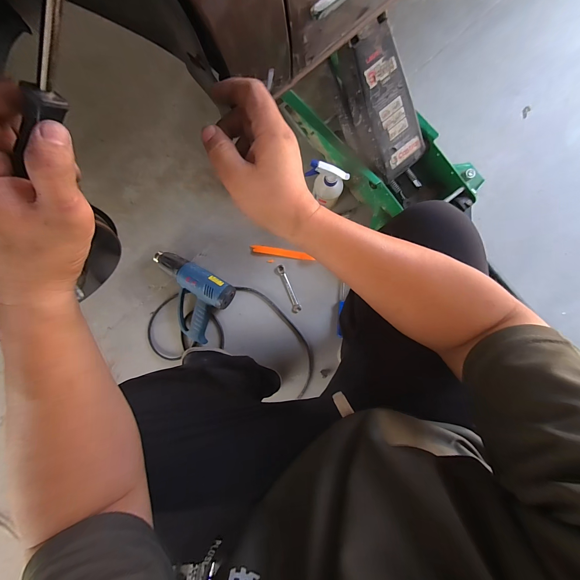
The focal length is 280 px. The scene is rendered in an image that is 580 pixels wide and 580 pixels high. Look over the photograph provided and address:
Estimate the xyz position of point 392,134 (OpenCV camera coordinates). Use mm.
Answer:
(228, -344, 608)

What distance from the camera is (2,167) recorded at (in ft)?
0.583

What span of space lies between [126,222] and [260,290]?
43.5 cm

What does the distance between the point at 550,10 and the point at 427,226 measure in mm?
1024

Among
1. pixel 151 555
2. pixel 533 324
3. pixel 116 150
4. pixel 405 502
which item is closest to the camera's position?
pixel 405 502

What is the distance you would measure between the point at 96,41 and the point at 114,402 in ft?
2.998

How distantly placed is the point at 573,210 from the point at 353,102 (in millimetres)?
751

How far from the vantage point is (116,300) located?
80.3 centimetres

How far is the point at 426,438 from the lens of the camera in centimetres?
33.8

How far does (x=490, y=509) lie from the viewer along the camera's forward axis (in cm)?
17.9

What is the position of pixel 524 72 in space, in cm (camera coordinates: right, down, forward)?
(67.2, -62.4, 78.8)

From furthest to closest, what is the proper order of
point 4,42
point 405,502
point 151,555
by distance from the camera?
point 4,42 → point 151,555 → point 405,502

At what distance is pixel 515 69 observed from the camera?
79.3 cm

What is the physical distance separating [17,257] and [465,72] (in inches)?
44.13

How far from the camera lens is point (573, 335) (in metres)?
0.791

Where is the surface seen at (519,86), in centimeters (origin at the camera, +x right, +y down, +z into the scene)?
(65.8, -58.5, 78.9)

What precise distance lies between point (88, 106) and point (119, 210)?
11.13 inches

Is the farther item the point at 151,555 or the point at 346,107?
the point at 346,107

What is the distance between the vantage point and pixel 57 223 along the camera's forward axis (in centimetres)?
18.1

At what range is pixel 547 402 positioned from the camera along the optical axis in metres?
0.184

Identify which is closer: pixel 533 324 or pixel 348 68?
pixel 533 324

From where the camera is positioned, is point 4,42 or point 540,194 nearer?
point 4,42

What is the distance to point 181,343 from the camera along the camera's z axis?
0.800m
